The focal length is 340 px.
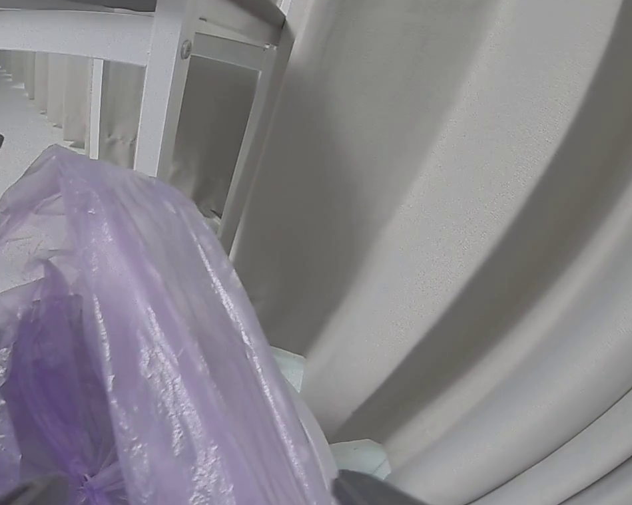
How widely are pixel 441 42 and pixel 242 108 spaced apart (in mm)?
375

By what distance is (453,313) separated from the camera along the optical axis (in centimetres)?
29.2

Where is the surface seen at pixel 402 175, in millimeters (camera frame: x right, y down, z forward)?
(91, -79, 371)

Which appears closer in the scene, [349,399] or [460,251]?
[460,251]

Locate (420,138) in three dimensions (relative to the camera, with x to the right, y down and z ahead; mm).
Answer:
(106, -112, 350)

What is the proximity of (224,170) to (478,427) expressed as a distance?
1.845ft

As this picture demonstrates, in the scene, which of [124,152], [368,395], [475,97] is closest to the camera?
[475,97]

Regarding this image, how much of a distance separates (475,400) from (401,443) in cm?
12.7

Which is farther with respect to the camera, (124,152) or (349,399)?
(124,152)

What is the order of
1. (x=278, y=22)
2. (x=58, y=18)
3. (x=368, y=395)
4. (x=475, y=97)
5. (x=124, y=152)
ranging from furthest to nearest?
(x=124, y=152) > (x=278, y=22) > (x=368, y=395) > (x=475, y=97) > (x=58, y=18)

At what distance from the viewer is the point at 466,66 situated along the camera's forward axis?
31.1 cm

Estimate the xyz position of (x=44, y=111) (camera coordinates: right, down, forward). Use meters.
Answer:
(-0.967, -0.591, 1.000)

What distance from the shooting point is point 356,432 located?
39.4 centimetres

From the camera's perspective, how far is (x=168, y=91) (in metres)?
0.24

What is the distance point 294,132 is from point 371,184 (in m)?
0.10

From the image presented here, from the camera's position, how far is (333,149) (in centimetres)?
36.0

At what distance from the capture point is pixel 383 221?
1.308ft

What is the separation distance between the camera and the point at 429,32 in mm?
302

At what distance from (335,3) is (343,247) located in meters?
0.25

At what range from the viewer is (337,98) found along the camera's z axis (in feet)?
1.10

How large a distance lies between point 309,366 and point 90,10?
0.48 m

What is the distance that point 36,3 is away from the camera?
19.2 centimetres

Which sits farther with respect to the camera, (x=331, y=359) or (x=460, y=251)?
(x=331, y=359)
